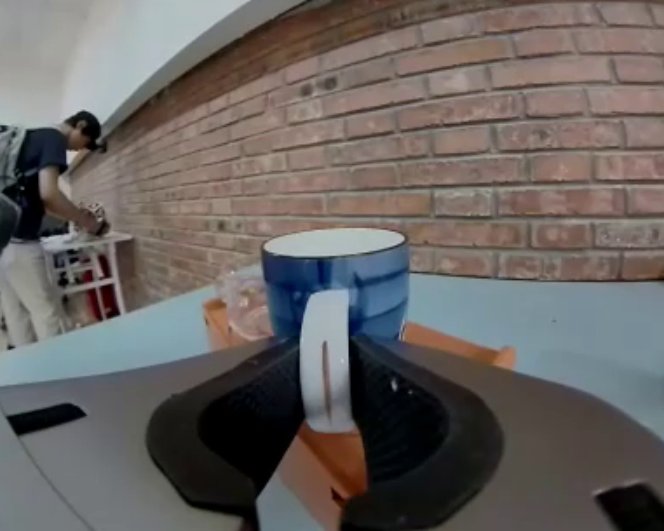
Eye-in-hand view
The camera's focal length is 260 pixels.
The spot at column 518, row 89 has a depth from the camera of 13in.
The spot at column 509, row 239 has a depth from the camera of 17in.
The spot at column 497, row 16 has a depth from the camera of 12in.
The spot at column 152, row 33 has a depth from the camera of 24in.
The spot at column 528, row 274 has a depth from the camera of 17in.
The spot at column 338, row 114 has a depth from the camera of 21in.
